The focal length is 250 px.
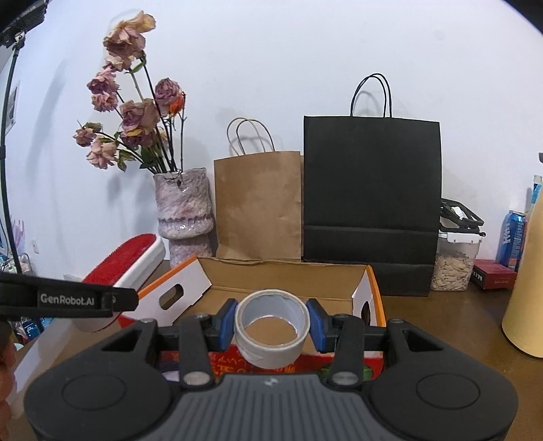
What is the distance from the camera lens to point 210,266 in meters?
0.485

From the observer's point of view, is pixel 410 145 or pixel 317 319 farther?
pixel 410 145

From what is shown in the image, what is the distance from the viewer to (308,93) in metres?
0.478

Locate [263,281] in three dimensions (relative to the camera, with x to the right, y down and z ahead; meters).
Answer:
(-0.018, 0.068, 0.468)

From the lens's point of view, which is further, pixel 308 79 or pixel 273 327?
pixel 308 79

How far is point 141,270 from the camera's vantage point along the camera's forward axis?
202 millimetres

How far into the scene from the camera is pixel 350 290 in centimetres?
42.7

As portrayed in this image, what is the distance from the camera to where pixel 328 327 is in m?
0.097

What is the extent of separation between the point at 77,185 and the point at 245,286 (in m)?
0.823

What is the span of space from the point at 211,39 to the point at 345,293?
684mm

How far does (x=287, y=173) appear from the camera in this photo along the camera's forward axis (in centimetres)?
48.7

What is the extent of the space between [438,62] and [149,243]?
0.665 metres

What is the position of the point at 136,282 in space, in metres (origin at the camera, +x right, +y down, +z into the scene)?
(-0.117, 0.033, 0.193)

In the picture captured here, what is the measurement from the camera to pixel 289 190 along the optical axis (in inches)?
19.37

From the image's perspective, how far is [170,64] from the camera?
0.524 metres

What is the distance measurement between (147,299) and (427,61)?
2.408 ft

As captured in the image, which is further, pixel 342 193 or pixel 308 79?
pixel 308 79

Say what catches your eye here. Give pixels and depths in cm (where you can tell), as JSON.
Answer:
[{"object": "open cardboard box", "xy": [288, 280], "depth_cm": 45.2}, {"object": "clear container", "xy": [455, 265]}, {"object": "blue can", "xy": [512, 237]}]
